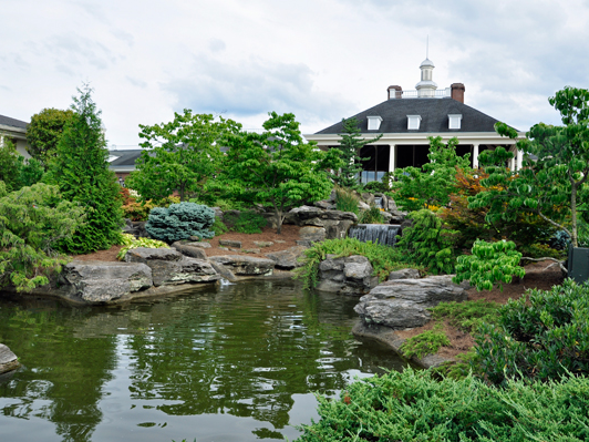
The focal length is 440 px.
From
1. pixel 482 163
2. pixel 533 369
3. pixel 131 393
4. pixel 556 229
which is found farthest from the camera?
pixel 556 229

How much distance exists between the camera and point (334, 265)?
13.5 m

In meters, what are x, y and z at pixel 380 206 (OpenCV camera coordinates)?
(5.56, -0.93, 28.43)

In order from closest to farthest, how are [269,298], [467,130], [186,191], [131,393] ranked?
1. [131,393]
2. [269,298]
3. [186,191]
4. [467,130]

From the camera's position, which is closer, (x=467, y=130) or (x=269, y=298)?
(x=269, y=298)

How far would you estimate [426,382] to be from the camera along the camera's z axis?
319 cm

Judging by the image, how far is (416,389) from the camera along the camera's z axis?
10.2 ft

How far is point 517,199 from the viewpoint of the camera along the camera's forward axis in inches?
272

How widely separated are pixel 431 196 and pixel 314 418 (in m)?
14.3

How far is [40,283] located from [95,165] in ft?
14.1

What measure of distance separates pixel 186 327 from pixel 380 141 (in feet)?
102

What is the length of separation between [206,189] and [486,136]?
955 inches

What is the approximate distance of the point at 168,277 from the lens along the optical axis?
42.7 feet

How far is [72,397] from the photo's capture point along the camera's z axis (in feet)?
18.1

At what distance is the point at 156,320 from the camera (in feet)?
31.0

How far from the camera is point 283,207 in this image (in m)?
21.7

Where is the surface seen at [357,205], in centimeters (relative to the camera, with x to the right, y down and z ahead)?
(340, -84, 2389)

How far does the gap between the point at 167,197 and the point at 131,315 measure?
12713 mm

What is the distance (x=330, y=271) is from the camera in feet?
44.7

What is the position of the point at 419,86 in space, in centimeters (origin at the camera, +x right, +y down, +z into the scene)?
(1317, -1416, 4637)

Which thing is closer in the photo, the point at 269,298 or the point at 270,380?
the point at 270,380

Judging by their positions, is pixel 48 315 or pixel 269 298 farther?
pixel 269 298

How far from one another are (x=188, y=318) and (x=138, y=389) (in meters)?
3.83
